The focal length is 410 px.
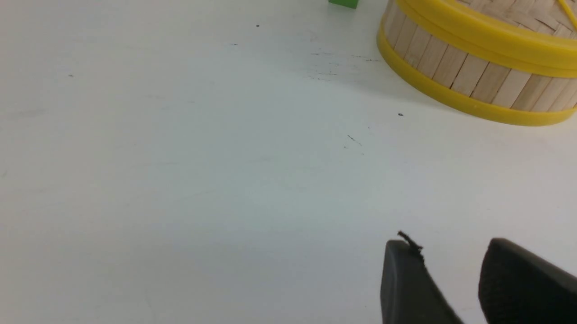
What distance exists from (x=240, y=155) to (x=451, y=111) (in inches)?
7.97

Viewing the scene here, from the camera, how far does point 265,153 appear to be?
0.957 ft

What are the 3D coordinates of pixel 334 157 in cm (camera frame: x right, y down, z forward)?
(3.2, -0.7, 30.0)

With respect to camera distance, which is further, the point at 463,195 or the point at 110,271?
the point at 463,195

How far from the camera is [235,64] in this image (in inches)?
14.53

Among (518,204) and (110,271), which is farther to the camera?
(518,204)

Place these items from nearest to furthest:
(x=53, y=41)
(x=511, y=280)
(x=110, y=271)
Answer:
(x=511, y=280) → (x=110, y=271) → (x=53, y=41)

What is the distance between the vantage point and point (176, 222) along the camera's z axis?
0.238 metres

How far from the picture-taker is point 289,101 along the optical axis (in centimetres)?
34.2

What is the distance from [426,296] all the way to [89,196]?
0.702ft

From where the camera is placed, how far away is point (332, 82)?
14.64 inches

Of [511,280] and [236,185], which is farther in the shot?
[236,185]

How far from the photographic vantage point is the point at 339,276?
0.751 ft

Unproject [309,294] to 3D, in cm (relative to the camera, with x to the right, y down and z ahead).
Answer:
(1.0, 6.9, 21.9)

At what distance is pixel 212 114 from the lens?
31.4 centimetres

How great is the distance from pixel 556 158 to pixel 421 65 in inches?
5.41

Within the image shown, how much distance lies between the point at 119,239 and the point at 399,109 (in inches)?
9.79

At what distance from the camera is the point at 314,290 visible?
0.723ft

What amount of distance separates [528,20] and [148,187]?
32.0 centimetres

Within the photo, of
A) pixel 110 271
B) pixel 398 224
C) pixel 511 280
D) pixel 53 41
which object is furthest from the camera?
pixel 53 41

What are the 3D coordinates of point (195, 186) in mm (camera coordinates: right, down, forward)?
(-61, 13, 260)

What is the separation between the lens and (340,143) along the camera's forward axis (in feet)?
1.023

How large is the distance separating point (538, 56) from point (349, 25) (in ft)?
0.663
